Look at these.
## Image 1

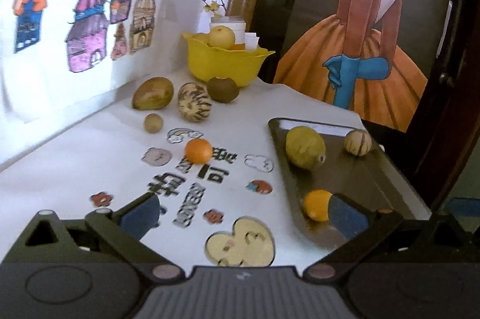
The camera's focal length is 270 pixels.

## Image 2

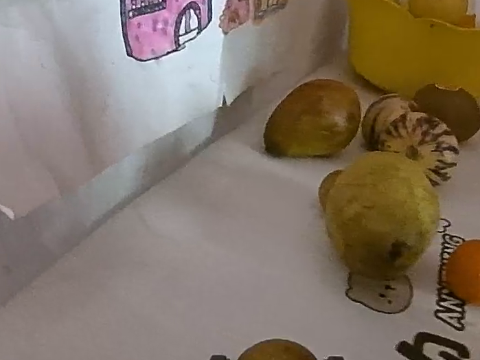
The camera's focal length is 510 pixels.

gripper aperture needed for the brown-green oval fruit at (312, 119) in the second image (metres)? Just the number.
0.063
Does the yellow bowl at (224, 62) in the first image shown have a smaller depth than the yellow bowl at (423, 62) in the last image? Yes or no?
No.
